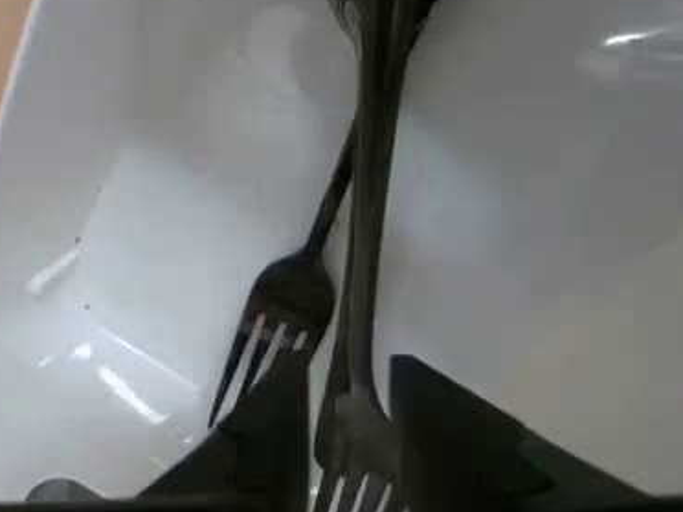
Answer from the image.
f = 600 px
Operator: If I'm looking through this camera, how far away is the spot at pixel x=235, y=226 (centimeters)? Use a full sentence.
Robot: In camera coordinates, the spot at pixel x=235, y=226 has a depth of 16.6 centimeters.
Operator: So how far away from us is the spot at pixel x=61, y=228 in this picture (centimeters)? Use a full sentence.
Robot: Looking through the camera, the spot at pixel x=61, y=228 is about 17.7 centimeters away.
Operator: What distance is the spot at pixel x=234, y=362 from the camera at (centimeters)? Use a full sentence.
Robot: The camera is separated from the spot at pixel x=234, y=362 by 18.3 centimeters.
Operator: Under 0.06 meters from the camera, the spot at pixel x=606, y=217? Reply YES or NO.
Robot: NO
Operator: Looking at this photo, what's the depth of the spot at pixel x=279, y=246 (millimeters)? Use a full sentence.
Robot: From the lens, the spot at pixel x=279, y=246 is about 166 millimeters away.
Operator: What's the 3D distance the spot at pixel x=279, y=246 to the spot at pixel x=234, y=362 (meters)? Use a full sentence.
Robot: The vector from the spot at pixel x=279, y=246 to the spot at pixel x=234, y=362 has a length of 0.043 meters.
